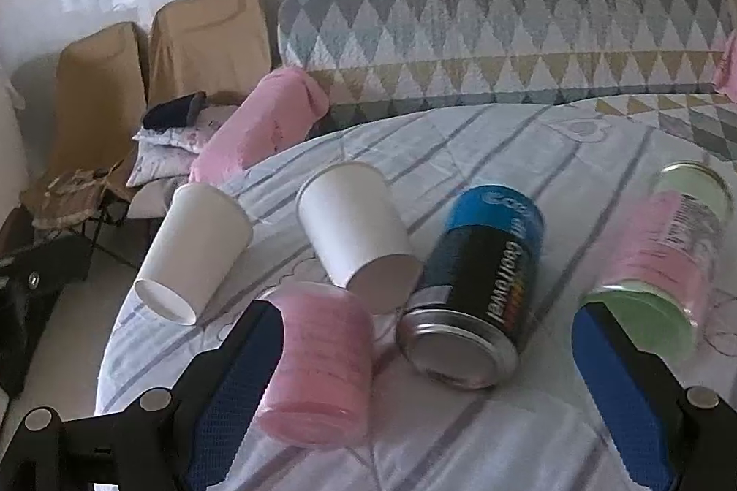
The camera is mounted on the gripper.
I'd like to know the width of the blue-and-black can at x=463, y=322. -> 59 millimeters.
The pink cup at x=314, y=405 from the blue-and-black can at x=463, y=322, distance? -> 78 millimeters.
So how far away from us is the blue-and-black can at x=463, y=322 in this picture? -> 201 millimeters.
